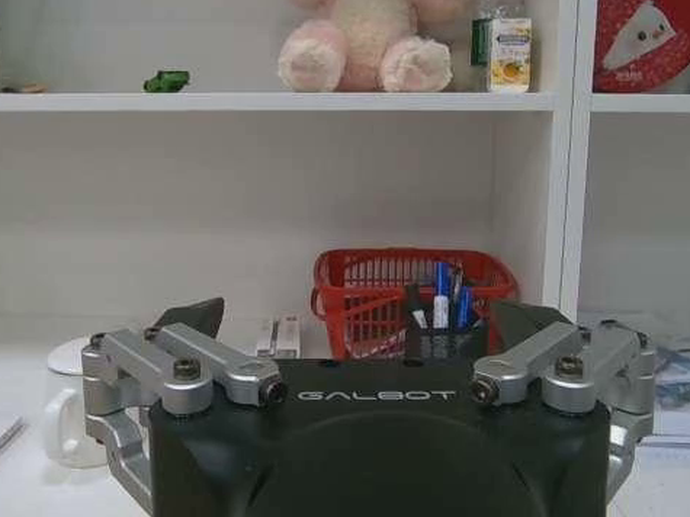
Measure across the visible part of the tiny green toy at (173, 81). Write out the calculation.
Real size: about 5.9 cm
Edges: (145, 81), (189, 81)
Size in pixels = 189 - 145 = 44 px
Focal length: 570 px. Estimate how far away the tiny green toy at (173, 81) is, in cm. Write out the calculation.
Depth = focal length * real size / size in pixels = 570 * 5.9 / 44 = 76.4 cm
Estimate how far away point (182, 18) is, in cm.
82.9
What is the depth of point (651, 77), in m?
0.744
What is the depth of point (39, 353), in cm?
77.3
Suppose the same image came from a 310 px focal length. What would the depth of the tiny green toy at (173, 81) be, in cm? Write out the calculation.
Depth = focal length * real size / size in pixels = 310 * 5.9 / 44 = 41.6 cm
